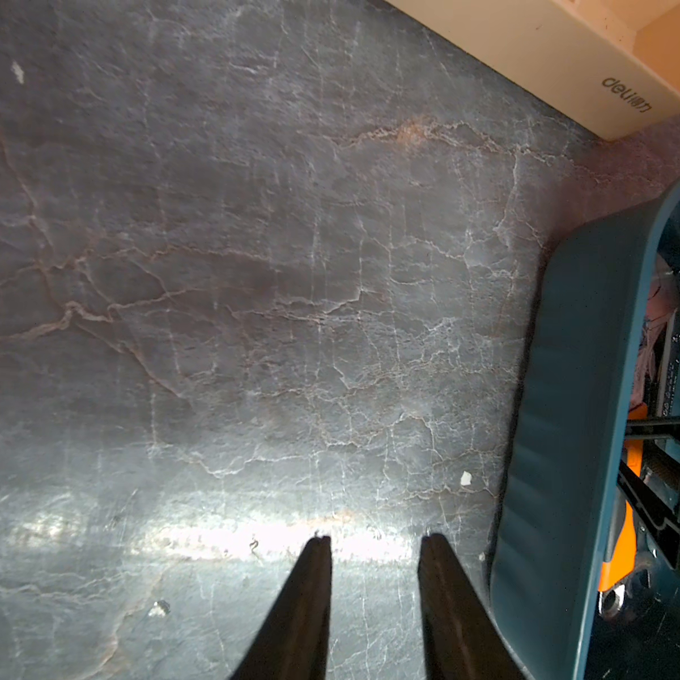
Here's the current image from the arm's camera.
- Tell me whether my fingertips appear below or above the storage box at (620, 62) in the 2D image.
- In the 2D image, the fingertips are below the storage box at (620, 62).
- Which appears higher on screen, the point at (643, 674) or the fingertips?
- The fingertips are higher in the picture.
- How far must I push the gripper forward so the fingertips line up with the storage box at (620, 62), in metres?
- I'd say 0.135 m.
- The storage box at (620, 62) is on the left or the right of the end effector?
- For the storage box at (620, 62), it's right.
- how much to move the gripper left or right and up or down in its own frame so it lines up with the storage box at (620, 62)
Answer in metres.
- It's 0.106 m right and 0.113 m up.
